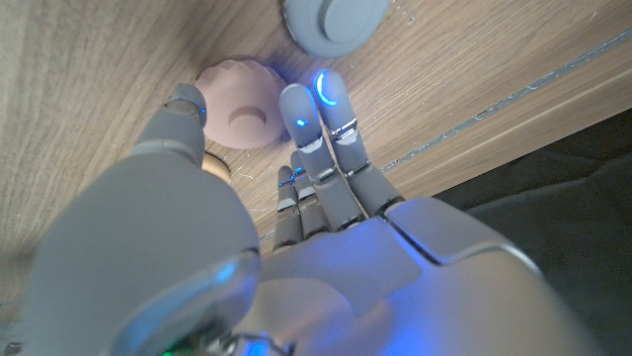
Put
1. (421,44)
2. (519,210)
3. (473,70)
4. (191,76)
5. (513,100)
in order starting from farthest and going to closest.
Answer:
(519,210) → (513,100) → (473,70) → (421,44) → (191,76)

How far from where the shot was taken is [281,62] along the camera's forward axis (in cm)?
15.4

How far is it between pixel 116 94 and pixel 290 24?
4.83 inches

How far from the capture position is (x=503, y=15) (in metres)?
0.166

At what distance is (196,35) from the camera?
0.128 metres

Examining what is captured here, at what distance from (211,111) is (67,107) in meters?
0.090

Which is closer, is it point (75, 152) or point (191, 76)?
point (191, 76)

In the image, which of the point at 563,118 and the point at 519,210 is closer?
the point at 563,118

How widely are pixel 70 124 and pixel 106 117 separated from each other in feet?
0.078

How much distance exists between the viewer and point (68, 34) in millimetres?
114

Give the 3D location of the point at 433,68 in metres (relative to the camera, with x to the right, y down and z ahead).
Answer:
(0.106, -0.092, 0.193)

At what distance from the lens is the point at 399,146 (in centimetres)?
29.2

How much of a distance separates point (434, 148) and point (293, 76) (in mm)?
251

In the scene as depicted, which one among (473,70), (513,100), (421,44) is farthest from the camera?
(513,100)

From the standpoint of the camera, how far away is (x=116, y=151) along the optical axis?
0.608ft

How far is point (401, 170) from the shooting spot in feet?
1.169

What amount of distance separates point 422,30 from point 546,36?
0.427 ft

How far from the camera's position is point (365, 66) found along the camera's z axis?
0.571 feet

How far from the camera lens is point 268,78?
14.9 cm

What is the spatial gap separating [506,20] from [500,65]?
0.052 meters

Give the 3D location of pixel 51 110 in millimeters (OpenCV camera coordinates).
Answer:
(-169, -44, 144)

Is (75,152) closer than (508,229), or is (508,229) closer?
(75,152)

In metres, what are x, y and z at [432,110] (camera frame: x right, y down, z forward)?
(0.132, -0.073, 0.242)
